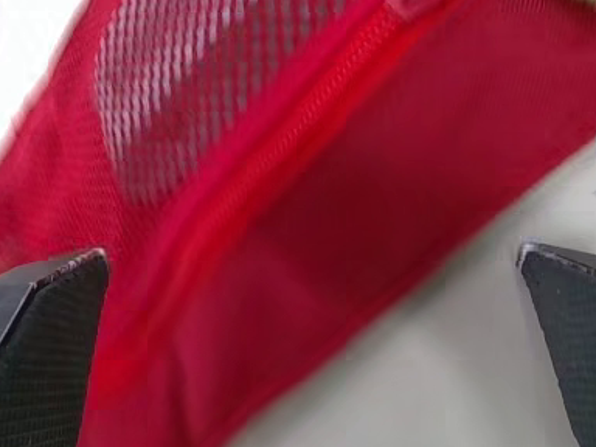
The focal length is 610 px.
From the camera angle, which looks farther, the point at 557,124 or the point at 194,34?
the point at 194,34

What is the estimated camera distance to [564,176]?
0.10 meters

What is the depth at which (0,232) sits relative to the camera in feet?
0.60

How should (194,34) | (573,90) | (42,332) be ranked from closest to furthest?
(42,332), (573,90), (194,34)

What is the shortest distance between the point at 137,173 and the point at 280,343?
0.193 feet

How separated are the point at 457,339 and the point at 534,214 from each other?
25 millimetres

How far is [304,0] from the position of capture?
0.12m

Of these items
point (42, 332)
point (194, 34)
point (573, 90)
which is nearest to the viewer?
point (42, 332)

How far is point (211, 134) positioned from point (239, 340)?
0.143ft

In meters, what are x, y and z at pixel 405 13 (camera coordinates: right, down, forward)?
(0.017, -0.034, 0.099)

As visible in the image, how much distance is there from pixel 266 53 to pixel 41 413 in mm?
82

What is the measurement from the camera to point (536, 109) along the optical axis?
0.10 m

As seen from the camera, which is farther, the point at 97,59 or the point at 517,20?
the point at 97,59

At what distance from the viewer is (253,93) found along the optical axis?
0.400 ft

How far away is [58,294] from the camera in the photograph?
2.97 inches

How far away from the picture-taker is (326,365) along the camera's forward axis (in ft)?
0.36

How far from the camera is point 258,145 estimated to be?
10.9cm

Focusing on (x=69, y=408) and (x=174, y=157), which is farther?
(x=174, y=157)

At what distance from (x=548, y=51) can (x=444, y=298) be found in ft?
0.14

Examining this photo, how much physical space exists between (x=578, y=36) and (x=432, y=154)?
0.03 metres

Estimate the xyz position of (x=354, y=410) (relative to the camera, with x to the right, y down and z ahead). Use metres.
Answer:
(0.010, 0.035, 0.114)

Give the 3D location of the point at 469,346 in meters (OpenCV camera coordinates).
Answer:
(0.029, 0.021, 0.106)

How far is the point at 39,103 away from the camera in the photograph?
0.19 meters
